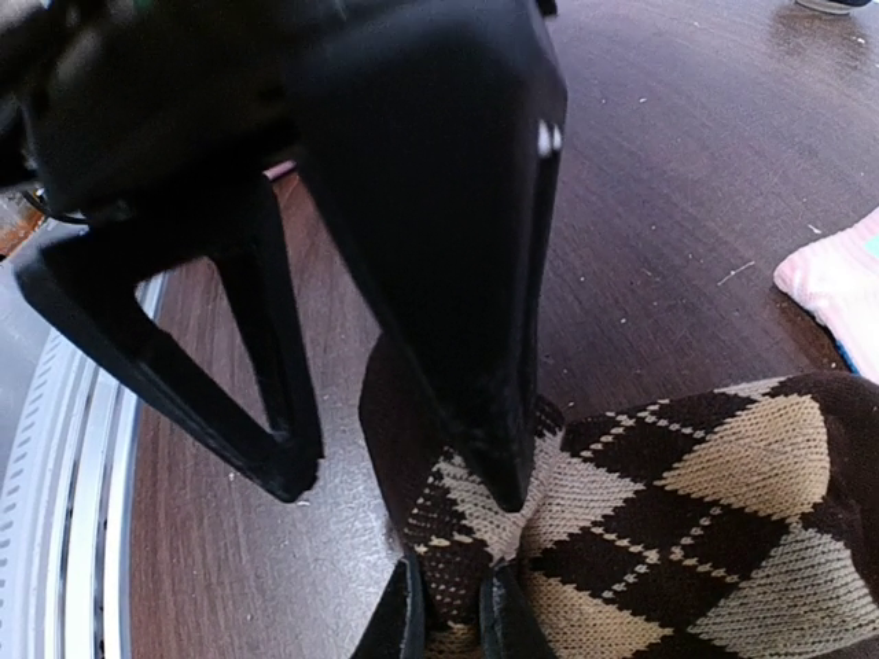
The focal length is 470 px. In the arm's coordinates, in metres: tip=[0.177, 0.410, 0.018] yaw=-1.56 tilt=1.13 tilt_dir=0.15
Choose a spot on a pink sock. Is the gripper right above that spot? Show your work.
Pink sock: pixel (831, 275)
Where the gripper would land: (453, 575)
Gap right in the image ≈ 0.120 m
Gap up in the image ≈ 0.063 m
Image right, in the arm's axes = (cos(yaw), sin(yaw)) = (cos(-1.56), sin(-1.56)) = (0.011, -1.000)
Image up, in the arm's axes = (-sin(yaw), cos(yaw)) = (1.000, 0.011)
Move = gap right × image right + gap up × image up = 0.120 × (0.011, -1.000) + 0.063 × (1.000, 0.011) = (0.064, -0.119) m
New position = tip + move = (0.177, 0.410) + (0.064, -0.119) = (0.241, 0.291) m
Length of the move = √(0.064² + (-0.119)²) = 0.135 m
Lined up (within 0.02 m)? 0.135 ≥ 0.02, so no
